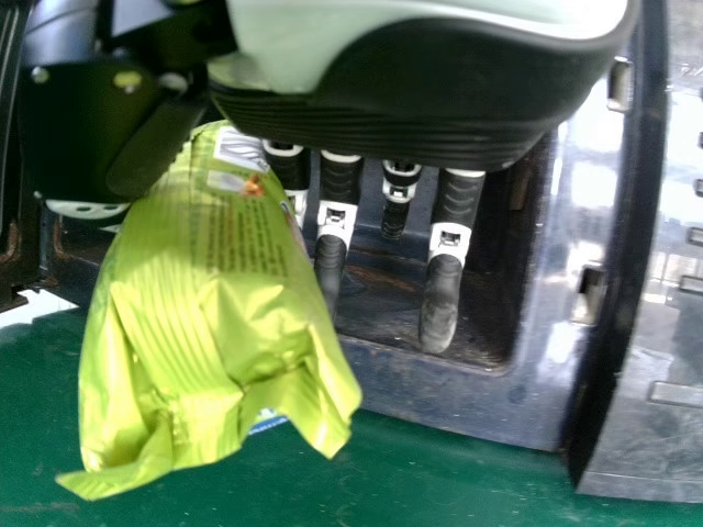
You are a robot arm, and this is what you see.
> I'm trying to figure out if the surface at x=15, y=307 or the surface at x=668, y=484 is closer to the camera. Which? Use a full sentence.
The surface at x=15, y=307 and the surface at x=668, y=484 differ in depth, and the closer of them is the surface at x=668, y=484.
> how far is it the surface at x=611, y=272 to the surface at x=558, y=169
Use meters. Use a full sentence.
A straight line from the surface at x=611, y=272 to the surface at x=558, y=169 would be 0.050 meters long.
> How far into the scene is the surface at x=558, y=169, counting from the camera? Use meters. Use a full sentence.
From the viewpoint of this photo, the surface at x=558, y=169 is 0.159 meters away.
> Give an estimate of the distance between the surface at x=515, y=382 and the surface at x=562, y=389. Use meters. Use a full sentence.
The surface at x=515, y=382 and the surface at x=562, y=389 are 0.022 meters apart.
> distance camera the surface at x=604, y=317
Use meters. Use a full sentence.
From the lens, the surface at x=604, y=317 is about 0.150 meters away.
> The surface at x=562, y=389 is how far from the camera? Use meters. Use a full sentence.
Judging by eye, the surface at x=562, y=389 is 0.158 meters from the camera.
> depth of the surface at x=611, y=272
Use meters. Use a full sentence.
In this image, the depth of the surface at x=611, y=272 is roughly 0.150 meters.
